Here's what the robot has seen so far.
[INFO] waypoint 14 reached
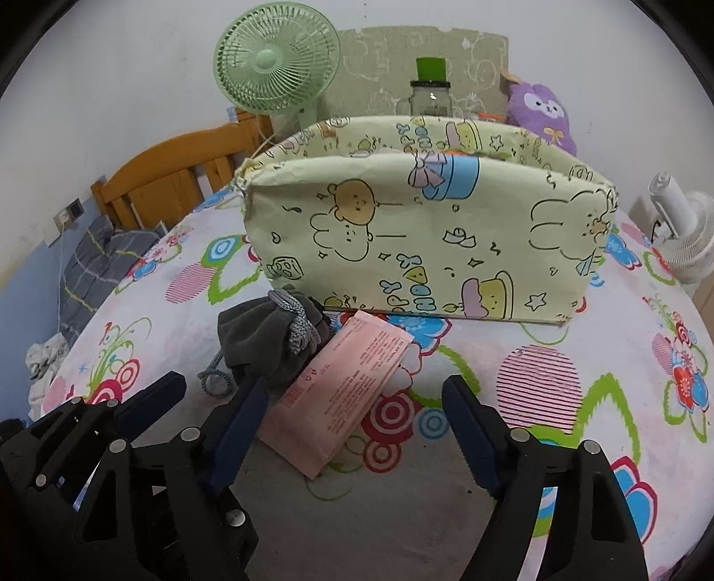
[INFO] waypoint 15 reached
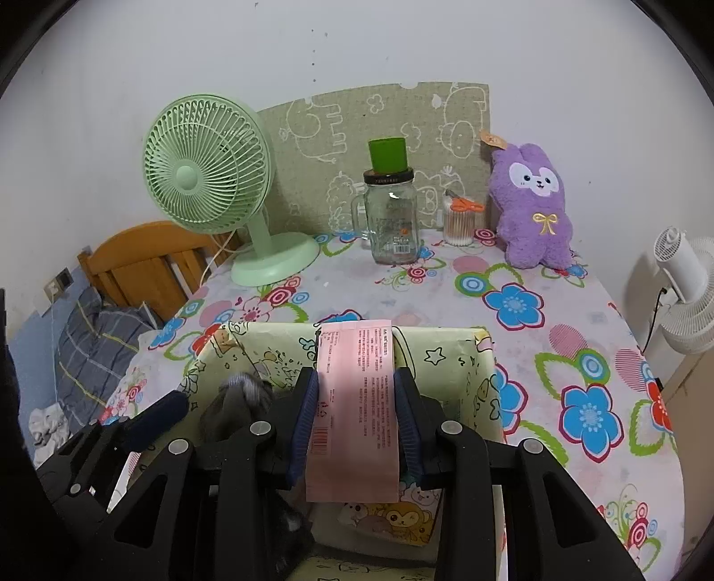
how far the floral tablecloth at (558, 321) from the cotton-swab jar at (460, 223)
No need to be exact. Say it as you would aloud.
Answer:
Nine inches.
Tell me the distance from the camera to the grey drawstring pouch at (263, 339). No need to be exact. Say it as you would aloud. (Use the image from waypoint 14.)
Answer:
Five inches.
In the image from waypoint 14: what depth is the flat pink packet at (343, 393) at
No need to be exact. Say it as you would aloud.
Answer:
Five inches.
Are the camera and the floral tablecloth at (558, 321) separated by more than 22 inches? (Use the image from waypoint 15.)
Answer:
Nope.
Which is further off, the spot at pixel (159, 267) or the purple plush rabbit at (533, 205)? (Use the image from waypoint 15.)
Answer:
The spot at pixel (159, 267).
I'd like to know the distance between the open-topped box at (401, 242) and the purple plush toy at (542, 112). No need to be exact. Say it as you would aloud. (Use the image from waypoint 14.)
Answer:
Twenty inches.
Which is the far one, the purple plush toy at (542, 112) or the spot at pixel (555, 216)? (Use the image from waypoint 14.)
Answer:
The purple plush toy at (542, 112).
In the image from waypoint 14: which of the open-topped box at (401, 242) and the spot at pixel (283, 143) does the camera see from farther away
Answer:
The spot at pixel (283, 143).
